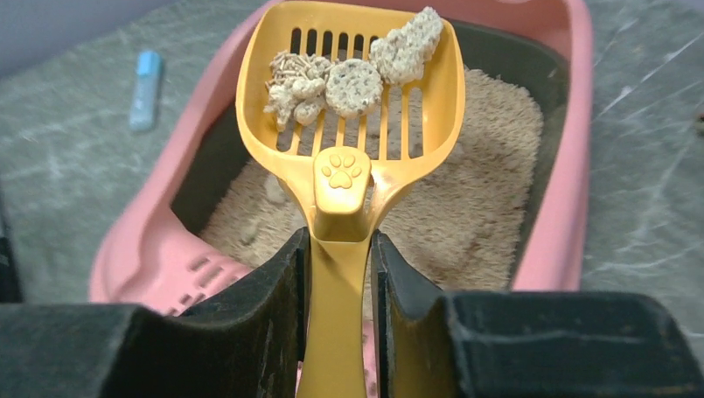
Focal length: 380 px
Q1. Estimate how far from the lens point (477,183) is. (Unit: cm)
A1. About 30.2 cm.

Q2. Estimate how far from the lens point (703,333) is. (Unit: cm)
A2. About 24.2 cm.

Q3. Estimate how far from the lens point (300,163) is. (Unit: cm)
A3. About 15.0 cm.

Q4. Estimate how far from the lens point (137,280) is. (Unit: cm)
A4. About 21.3 cm.

